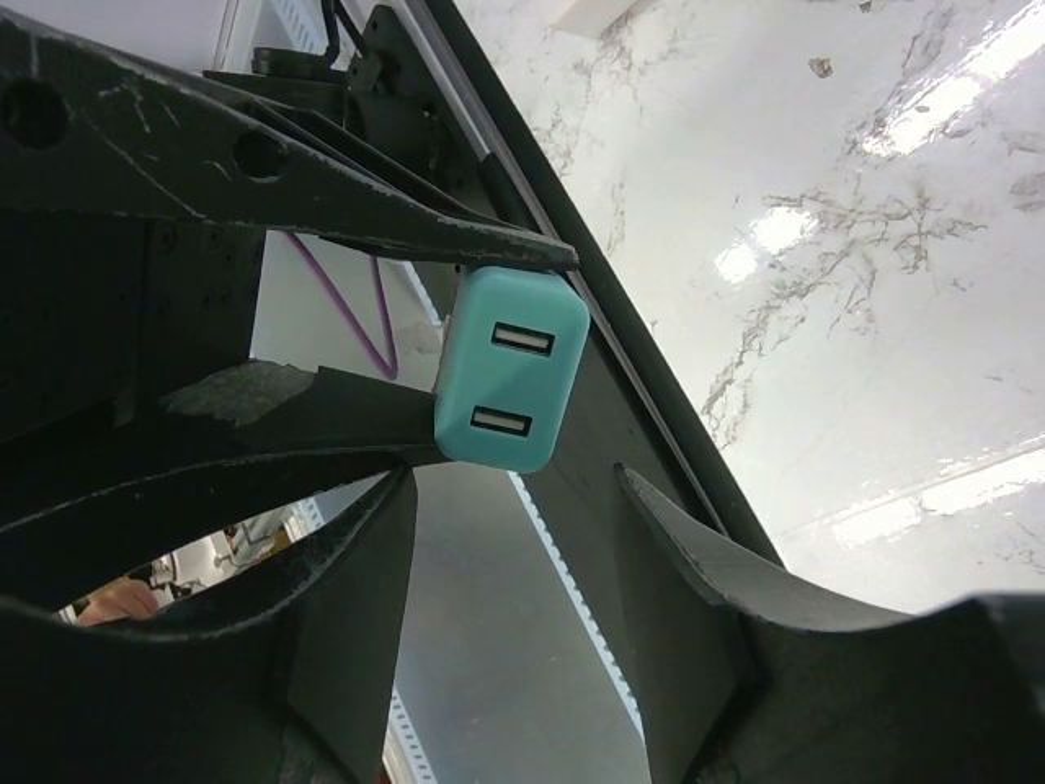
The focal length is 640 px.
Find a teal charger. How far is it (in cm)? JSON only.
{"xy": [516, 335], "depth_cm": 12.9}
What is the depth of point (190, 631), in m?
0.061
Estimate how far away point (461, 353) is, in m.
0.129
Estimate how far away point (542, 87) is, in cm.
36.7
